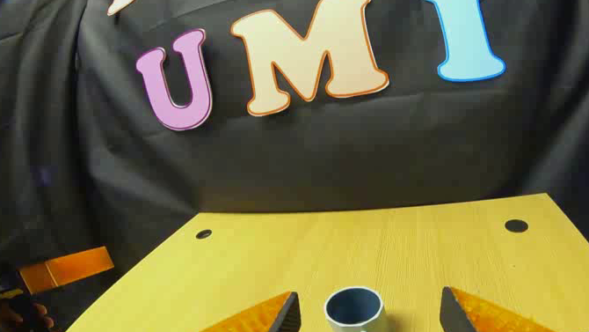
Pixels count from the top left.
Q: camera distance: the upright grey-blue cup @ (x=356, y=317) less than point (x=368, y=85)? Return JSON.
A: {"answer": true}
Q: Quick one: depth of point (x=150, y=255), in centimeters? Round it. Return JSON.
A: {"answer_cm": 73}
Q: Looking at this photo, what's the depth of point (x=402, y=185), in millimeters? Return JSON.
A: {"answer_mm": 691}
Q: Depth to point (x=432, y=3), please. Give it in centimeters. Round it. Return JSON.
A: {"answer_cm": 51}
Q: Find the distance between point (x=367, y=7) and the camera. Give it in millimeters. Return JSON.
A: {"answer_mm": 571}
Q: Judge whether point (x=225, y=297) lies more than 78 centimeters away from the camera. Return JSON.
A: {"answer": false}
